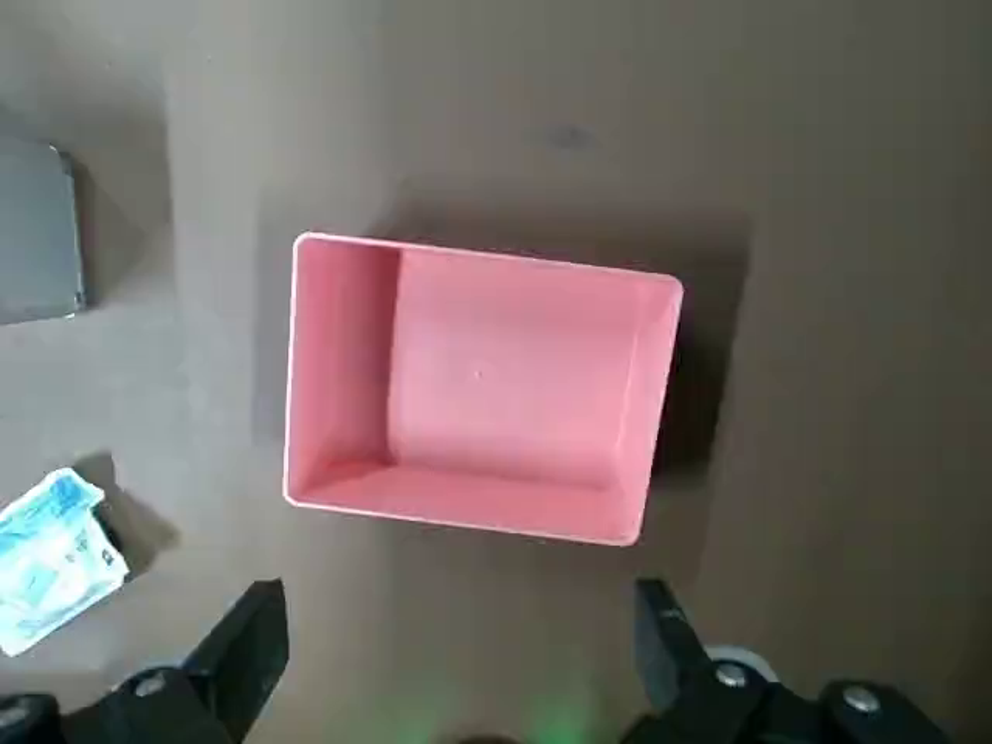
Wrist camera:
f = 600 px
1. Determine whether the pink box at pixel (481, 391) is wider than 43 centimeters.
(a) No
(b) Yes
a
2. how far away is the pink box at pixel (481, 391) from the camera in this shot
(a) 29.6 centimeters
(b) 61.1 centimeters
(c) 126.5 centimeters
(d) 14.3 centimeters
b
